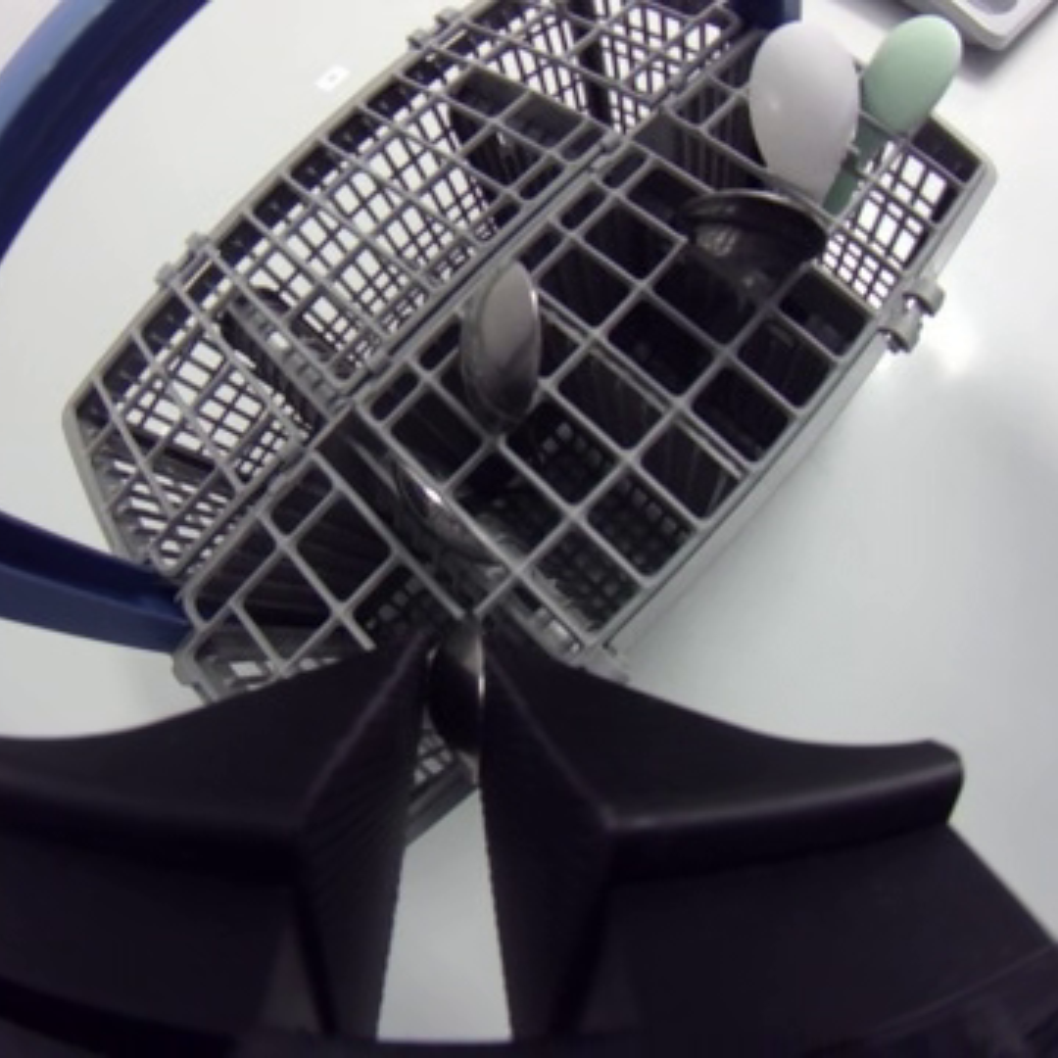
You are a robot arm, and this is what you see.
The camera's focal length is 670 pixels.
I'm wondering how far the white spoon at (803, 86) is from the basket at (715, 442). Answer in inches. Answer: 2.9 in
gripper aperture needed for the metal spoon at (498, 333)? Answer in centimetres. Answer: 1.4 cm
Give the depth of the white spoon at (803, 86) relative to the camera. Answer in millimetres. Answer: 98 mm
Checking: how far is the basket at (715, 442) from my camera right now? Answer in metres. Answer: 0.115 m
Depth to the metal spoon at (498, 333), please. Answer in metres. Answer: 0.110 m
